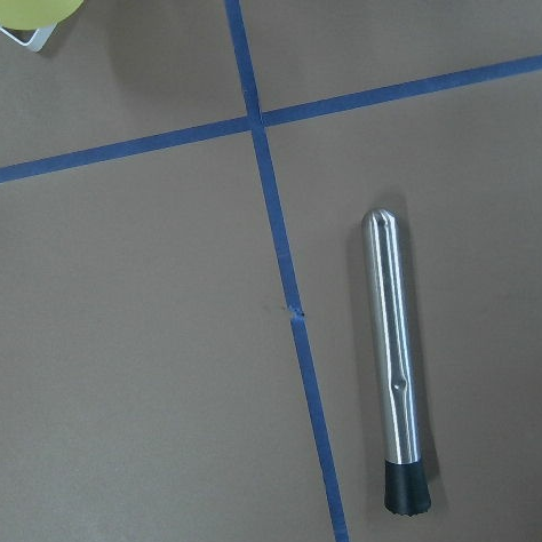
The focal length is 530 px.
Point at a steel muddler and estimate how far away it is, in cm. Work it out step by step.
Location: (395, 360)
Opposite edges: (384, 210), (408, 514)
Apparent size = √((408 − 384)² + (514 − 210)²) = 305 px
Real size ≈ 21.2 cm
Depth = focal length × real size ÷ apparent size = 530 × 21.2 ÷ 305 = 36.8 cm
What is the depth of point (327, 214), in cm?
36.9
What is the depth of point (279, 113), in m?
0.36
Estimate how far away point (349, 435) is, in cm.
38.5
